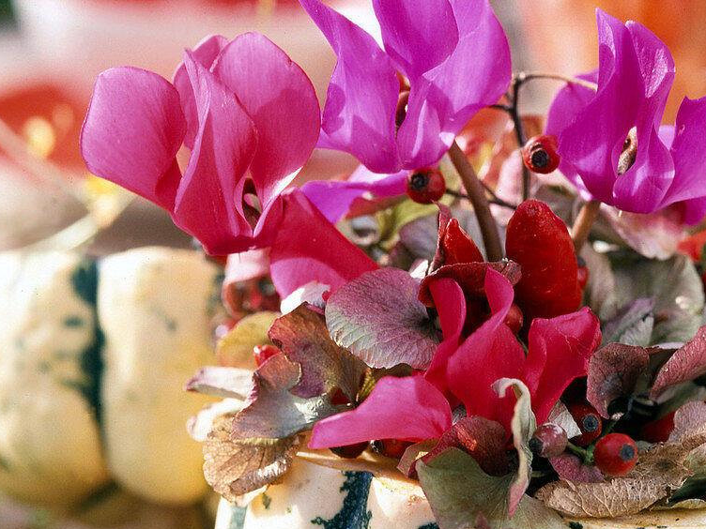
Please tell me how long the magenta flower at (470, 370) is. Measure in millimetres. around 58 mm
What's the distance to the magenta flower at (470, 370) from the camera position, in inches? around 9.6 in
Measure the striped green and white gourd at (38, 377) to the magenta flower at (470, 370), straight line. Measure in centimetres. around 16.6 cm
